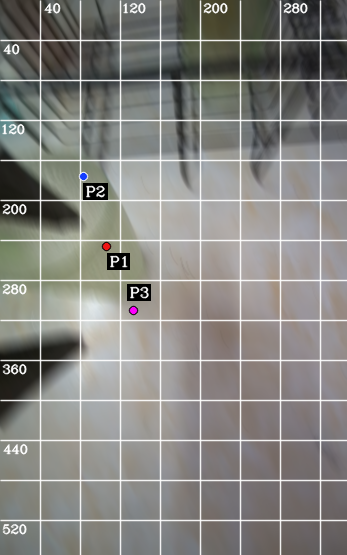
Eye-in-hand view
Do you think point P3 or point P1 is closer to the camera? point P1
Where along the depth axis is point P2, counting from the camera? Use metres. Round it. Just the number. 0.10
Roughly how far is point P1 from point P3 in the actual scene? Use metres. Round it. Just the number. 0.11
